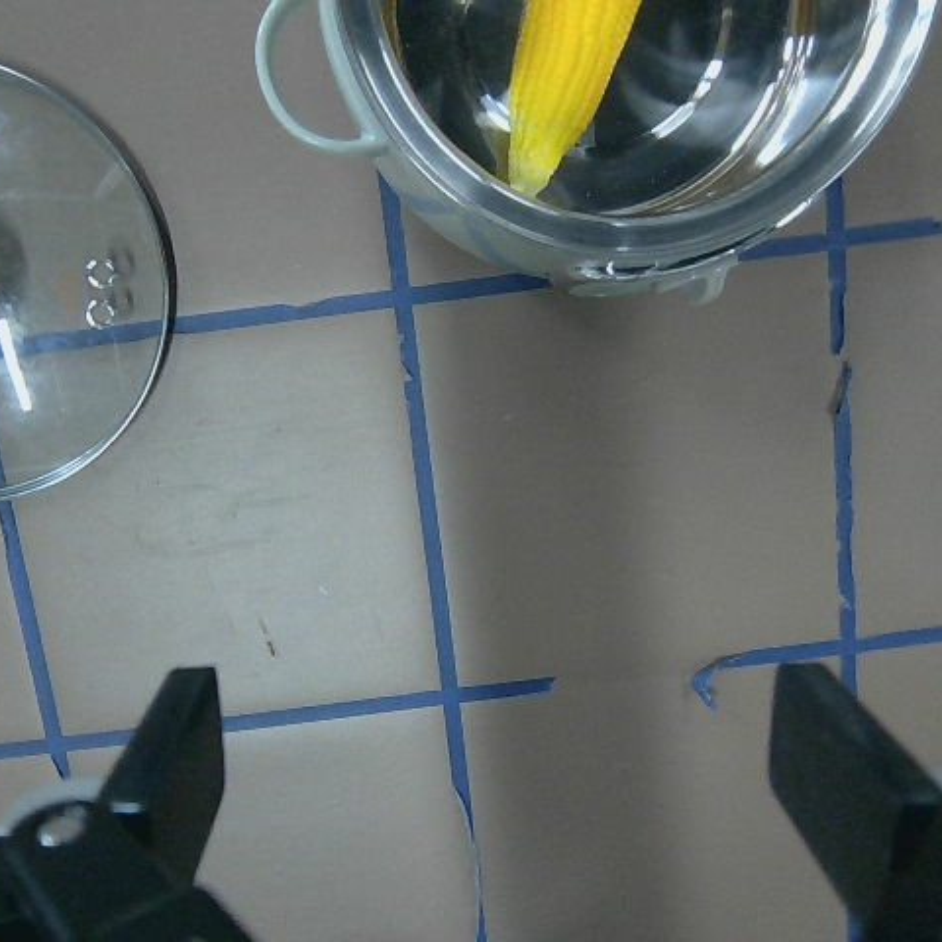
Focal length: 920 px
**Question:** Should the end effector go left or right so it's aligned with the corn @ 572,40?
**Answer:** Right, no doubt.

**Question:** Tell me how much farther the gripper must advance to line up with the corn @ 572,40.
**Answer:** Roughly 29 cm ahead of the tips.

